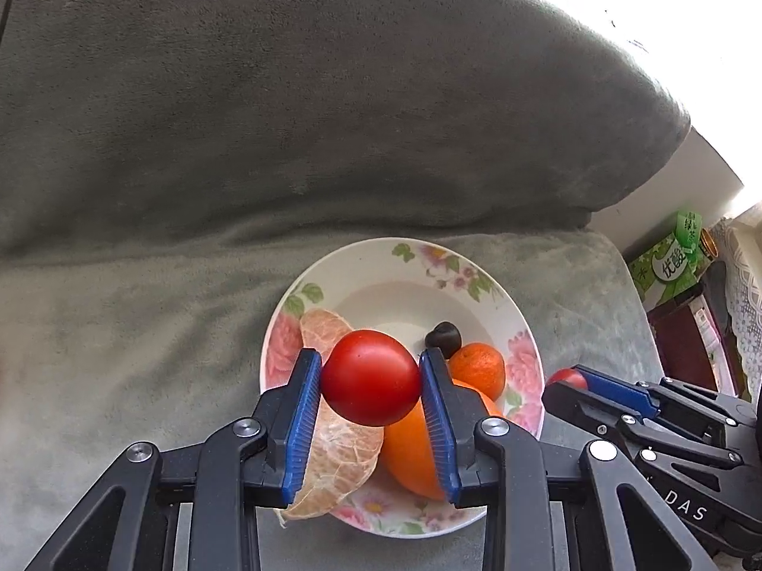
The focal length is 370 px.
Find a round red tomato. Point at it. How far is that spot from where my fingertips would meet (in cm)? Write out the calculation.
Where the fingertips would meet: at (370, 359), depth ≈ 13.1 cm
Round red tomato: at (369, 374), depth ≈ 10.0 cm
Ahead = object depth - fingertip depth = 10.0 - 13.1 = -3.1 cm
Right of the fingertips ≈ 0.0 cm
Down from the fingertips ≈ -0.4 cm
Distance = √(ahead² + right² + down²) = √((-3.1)² + 0.0² + (-0.4)²) = 3.1 cm
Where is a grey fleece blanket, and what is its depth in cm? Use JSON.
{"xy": [237, 86], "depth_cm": 15.1}
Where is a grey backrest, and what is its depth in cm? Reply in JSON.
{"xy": [254, 61], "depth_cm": 14.2}
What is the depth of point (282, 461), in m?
0.066
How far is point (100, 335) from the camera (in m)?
0.164
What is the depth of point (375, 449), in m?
0.148
